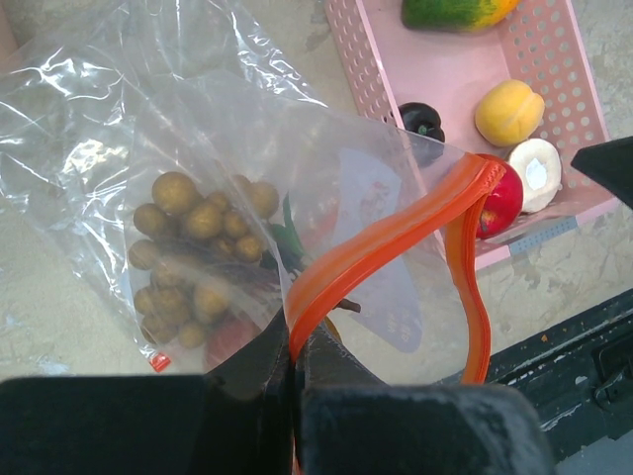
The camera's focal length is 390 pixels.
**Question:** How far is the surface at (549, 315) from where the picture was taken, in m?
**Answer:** 0.445 m

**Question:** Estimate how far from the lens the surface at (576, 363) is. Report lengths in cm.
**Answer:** 44.9 cm

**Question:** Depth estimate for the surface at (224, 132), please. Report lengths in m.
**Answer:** 0.350 m

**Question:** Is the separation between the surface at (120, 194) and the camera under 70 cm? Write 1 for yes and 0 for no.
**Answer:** 1

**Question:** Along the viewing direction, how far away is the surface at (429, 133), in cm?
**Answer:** 34.3 cm

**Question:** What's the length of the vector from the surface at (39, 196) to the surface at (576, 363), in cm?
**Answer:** 58.0 cm

